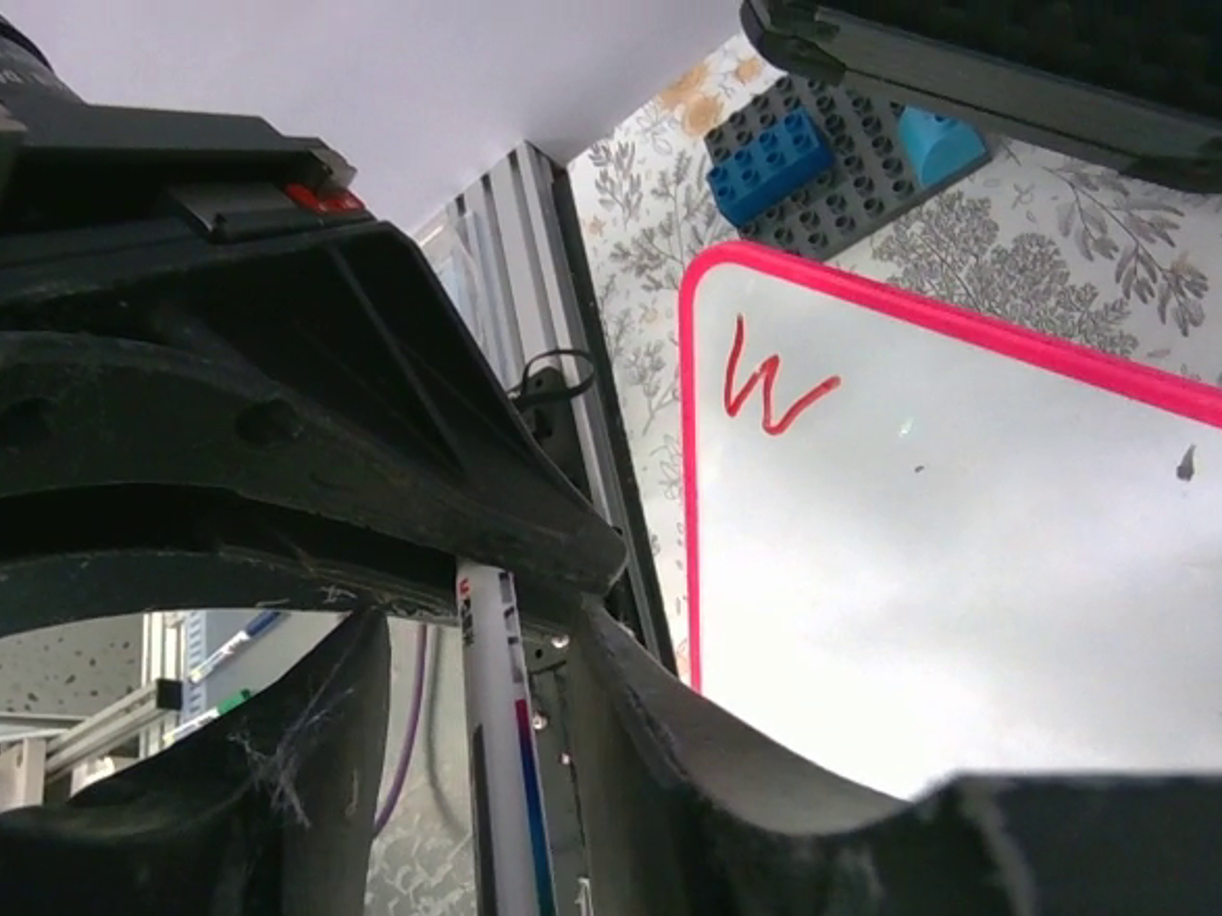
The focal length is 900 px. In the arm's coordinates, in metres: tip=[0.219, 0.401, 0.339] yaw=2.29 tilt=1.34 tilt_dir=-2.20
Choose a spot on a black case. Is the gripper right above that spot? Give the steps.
Black case: pixel (1121, 82)
Spot straight below the gripper: (478, 620)
Error right in the picture ~ 0.102 m
Error up in the picture ~ 0.222 m
Picture right, in the arm's axes = (cos(yaw), sin(yaw)) = (cos(2.29), sin(2.29)) = (-0.659, 0.752)
Picture up, in the arm's axes = (-sin(yaw), cos(yaw)) = (-0.752, -0.659)
Move = error right * picture right + error up * picture up = 0.102 * (-0.659, 0.752) + 0.222 * (-0.752, -0.659) = (-0.234, -0.070) m
Goal = tip + move = (0.219, 0.401) + (-0.234, -0.070) = (-0.015, 0.331) m
Length of the move = sqrt((-0.234)**2 + (-0.070)**2) = 0.244 m
Lined up (within 0.02 m)? 0.244 >= 0.02, so no
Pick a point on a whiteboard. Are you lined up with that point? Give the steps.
Whiteboard: pixel (1023, 536)
Spot straight below the gripper: (478, 620)
Error right in the picture ~ 0.057 m
Error up in the picture ~ 0.034 m
Picture right, in the arm's axes = (cos(yaw), sin(yaw)) = (cos(2.29), sin(2.29)) = (-0.659, 0.752)
Picture up, in the arm's axes = (-sin(yaw), cos(yaw)) = (-0.752, -0.659)
Move = error right * picture right + error up * picture up = 0.057 * (-0.659, 0.752) + 0.034 * (-0.752, -0.659) = (-0.063, 0.020) m
Goal = tip + move = (0.219, 0.401) + (-0.063, 0.020) = (0.156, 0.421) m
Length of the move = sqrt((-0.063)**2 + 0.020**2) = 0.066 m
Lined up (within 0.02 m)? 0.066 >= 0.02, so no
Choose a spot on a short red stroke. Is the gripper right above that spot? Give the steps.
Short red stroke: pixel (765, 373)
Spot straight below the gripper: (478, 620)
Error right in the picture ~ 0.004 m
Error up in the picture ~ 0.095 m
Picture right, in the arm's axes = (cos(yaw), sin(yaw)) = (cos(2.29), sin(2.29)) = (-0.659, 0.752)
Picture up, in the arm's axes = (-sin(yaw), cos(yaw)) = (-0.752, -0.659)
Move = error right * picture right + error up * picture up = 0.004 * (-0.659, 0.752) + 0.095 * (-0.752, -0.659) = (-0.074, -0.060) m
Goal = tip + move = (0.219, 0.401) + (-0.074, -0.060) = (0.145, 0.341) m
Length of the move = sqrt((-0.074)**2 + (-0.060)**2) = 0.095 m
Lined up (within 0.02 m)? 0.095 >= 0.02, so no
